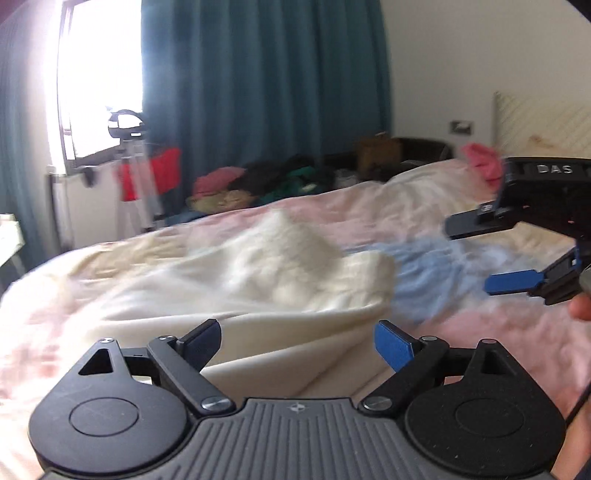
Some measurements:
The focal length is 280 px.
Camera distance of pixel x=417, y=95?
Pixel x=417, y=95 sits about 160.8 centimetres away.

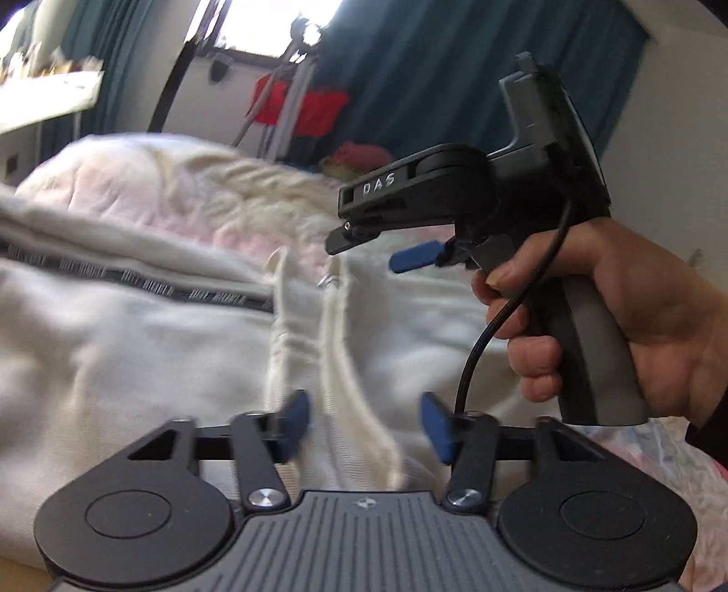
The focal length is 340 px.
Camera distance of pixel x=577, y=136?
Pixel x=577, y=136 sits about 12.1 centimetres away.

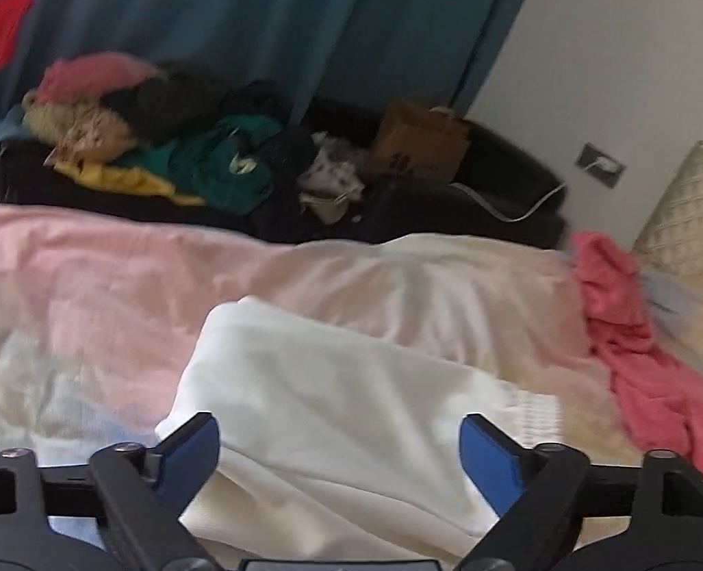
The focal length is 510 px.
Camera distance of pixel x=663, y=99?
Pixel x=663, y=99 sits about 125.2 centimetres away.

